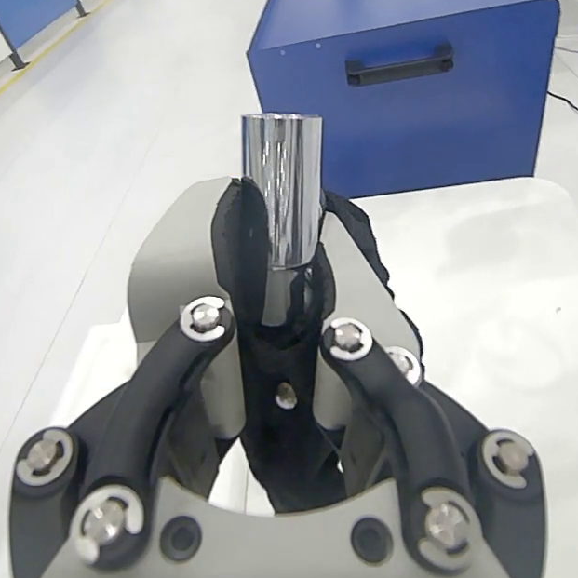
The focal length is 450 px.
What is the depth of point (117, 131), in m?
2.436
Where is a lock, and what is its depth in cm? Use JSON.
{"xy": [280, 200], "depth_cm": 11.3}
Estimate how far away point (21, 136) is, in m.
2.730
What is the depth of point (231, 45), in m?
3.047
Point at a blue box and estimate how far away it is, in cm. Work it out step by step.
Location: (409, 43)
Edges: (252, 79), (553, 42)
Size in the image = √((553 − 252)² + (79 − 42)²) = 303 px
True size ≈ 40.1 cm
Distance = focal length × true size ÷ size in the image = 450 × 40.1 ÷ 303 = 59.6 cm
